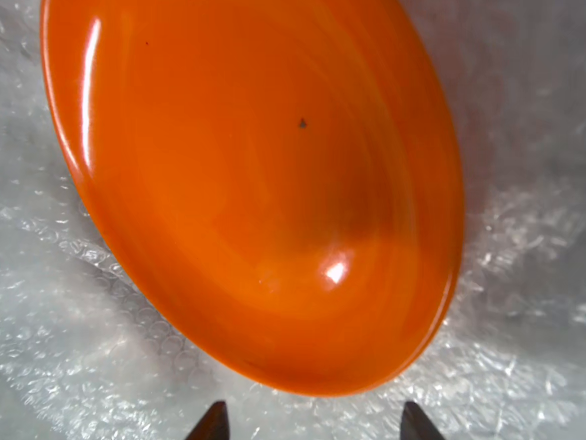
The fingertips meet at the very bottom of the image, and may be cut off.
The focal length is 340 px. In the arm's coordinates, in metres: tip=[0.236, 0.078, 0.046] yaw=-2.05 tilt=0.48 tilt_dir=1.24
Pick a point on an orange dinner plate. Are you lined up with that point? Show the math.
Orange dinner plate: at (254, 166)
Spot straight below the gripper: (353, 357)
Error right in the picture: about -0.037 m
Error up in the picture: about 0.056 m
Picture right, in the arm's axes = (cos(yaw), sin(yaw)) = (cos(-2.05), sin(-2.05)) = (-0.461, -0.887)
Picture up, in the arm's axes = (-sin(yaw), cos(yaw)) = (0.887, -0.461)
Move = error right * picture right + error up * picture up = -0.037 * (-0.461, -0.887) + 0.056 * (0.887, -0.461) = (0.067, 0.007) m
New position = tip + move = (0.236, 0.078) + (0.067, 0.007) = (0.303, 0.085) m
Length of the move = sqrt(0.067^2 + 0.007^2) = 0.067 m
Lined up (within 0.02 m)? 0.067 >= 0.02, so no
